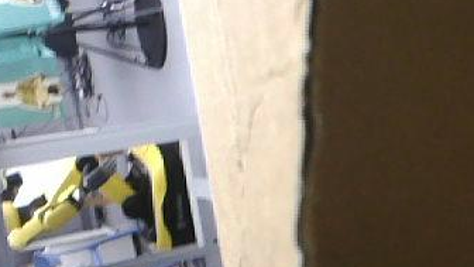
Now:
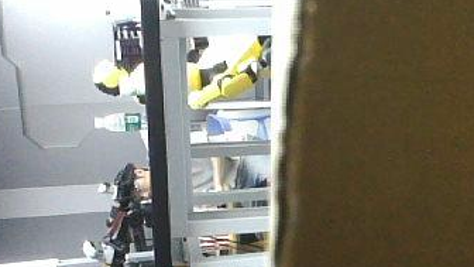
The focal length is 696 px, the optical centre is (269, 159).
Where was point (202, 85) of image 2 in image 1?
[22, 223]
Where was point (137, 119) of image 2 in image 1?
out of view
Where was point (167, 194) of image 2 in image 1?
out of view
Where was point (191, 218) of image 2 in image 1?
out of view
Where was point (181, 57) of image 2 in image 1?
out of view
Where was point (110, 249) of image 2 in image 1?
out of view
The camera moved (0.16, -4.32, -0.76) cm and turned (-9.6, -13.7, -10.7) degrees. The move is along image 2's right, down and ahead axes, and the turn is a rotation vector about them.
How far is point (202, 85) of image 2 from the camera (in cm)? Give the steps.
Same point in image 1: (22, 223)
Lens distortion: small
Corrected for the turn = (22, 223) rotated by (9.6, 13.7, 10.7) degrees = (200, 76)
Disparity in y = 76 - 85 = -9 px, too small to triangulate
Depth ≈ 360.9 cm
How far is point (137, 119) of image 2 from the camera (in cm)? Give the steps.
Same point in image 1: out of view, so can't triangulate
Depth ≈ 255.8 cm
